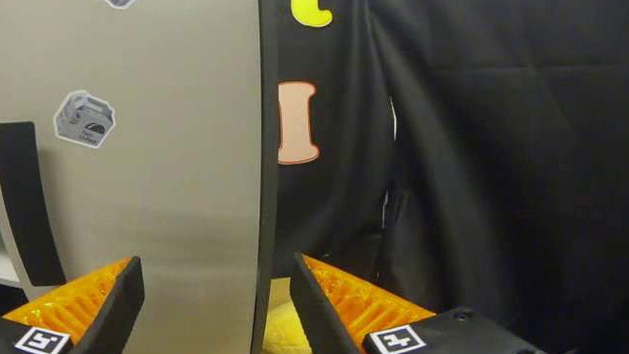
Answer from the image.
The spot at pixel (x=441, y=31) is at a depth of 0.77 m.
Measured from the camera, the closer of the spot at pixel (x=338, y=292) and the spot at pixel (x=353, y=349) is the spot at pixel (x=353, y=349).
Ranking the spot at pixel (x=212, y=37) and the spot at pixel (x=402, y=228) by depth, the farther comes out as the spot at pixel (x=402, y=228).
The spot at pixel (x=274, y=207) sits 0.31 m from the camera.
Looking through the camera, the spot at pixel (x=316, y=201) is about 1.08 m away.
